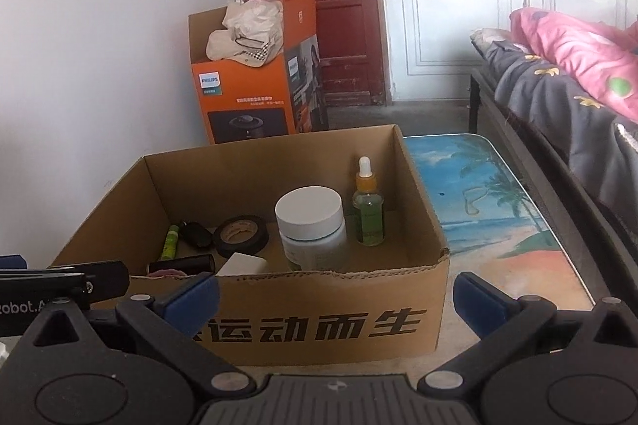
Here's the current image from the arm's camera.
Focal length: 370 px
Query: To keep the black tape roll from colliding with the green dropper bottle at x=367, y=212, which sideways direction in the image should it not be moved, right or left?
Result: Right
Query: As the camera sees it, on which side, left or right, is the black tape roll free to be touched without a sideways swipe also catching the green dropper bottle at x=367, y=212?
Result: Left
